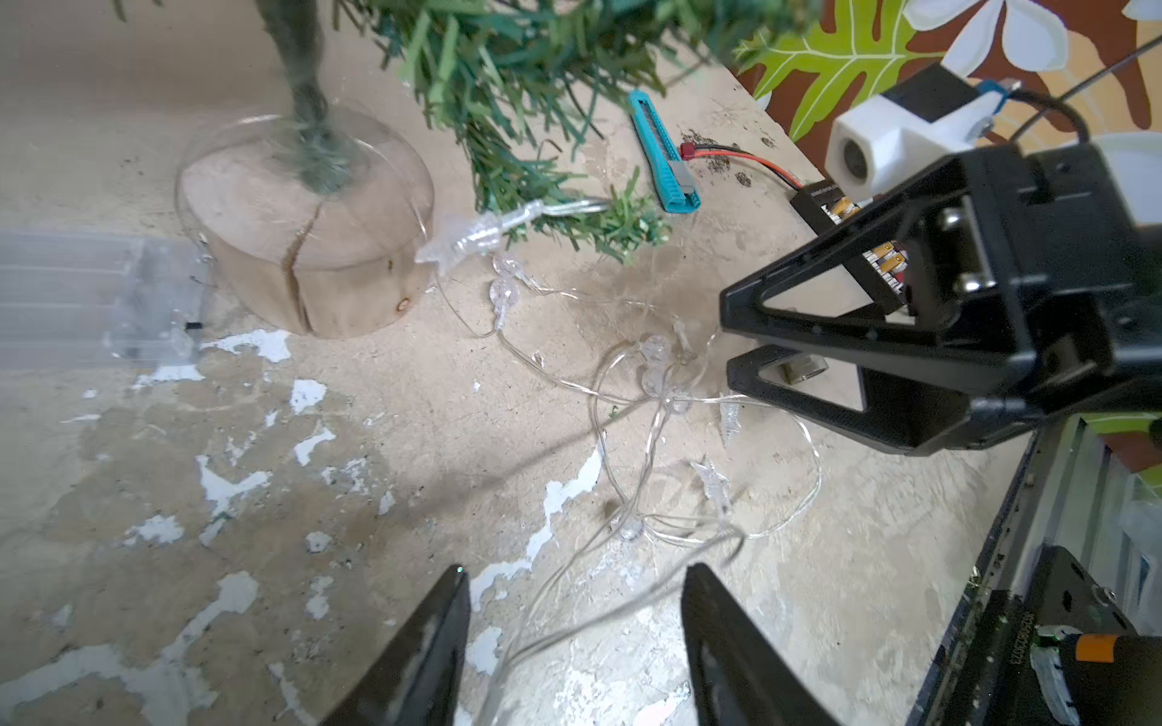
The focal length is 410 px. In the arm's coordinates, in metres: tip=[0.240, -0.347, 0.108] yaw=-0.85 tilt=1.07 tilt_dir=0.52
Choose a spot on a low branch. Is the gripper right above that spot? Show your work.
Low branch: at (514, 182)
Spot straight below the gripper: (501, 609)
Error right in the image ~ -0.028 m (as if seen from straight overhead; perspective puts the point's pixel right of the landing spot)
Error up in the image ~ 0.100 m
Image right, in the arm's axes = (cos(yaw), sin(yaw)) = (cos(-0.85), sin(-0.85)) = (0.660, -0.751)
Image up, in the arm's axes = (-sin(yaw), cos(yaw)) = (0.751, 0.660)
Move = error right * image right + error up * image up = -0.028 * (0.660, -0.751) + 0.100 * (0.751, 0.660) = (0.057, 0.087) m
Target = tip + move = (0.240, -0.347) + (0.057, 0.087) = (0.297, -0.260) m
Distance to move = sqrt(0.057**2 + 0.087**2) = 0.104 m
Lined up (within 0.02 m)? 0.104 >= 0.02, so no
